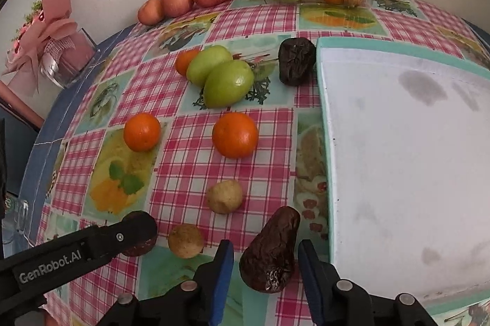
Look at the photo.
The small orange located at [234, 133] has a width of 1.4 inches.
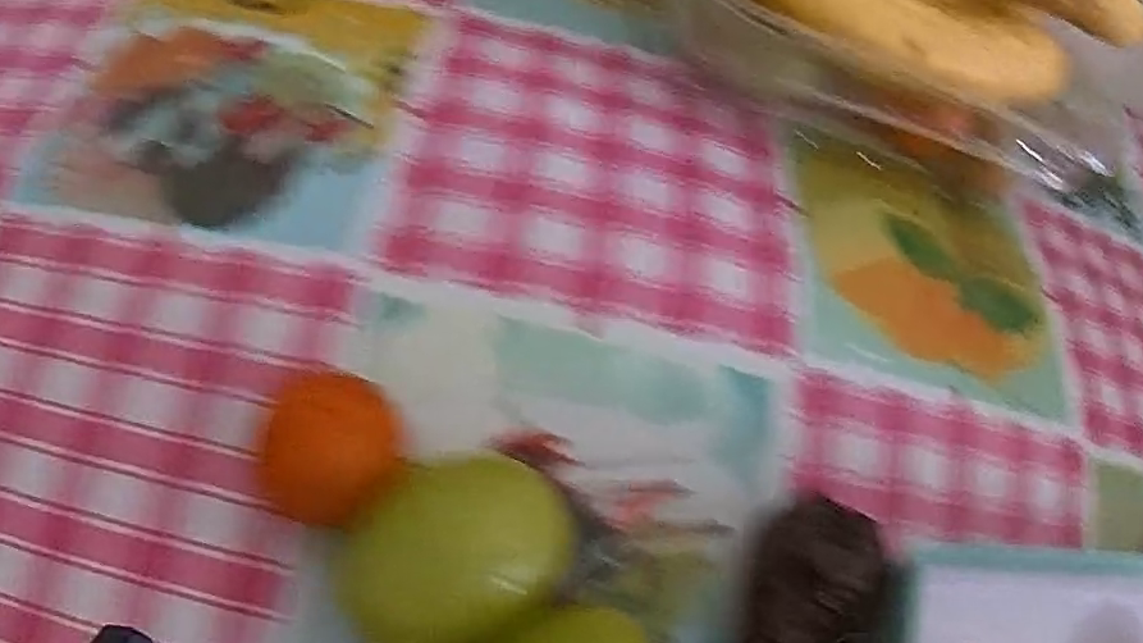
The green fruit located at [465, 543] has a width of 2.0 inches.
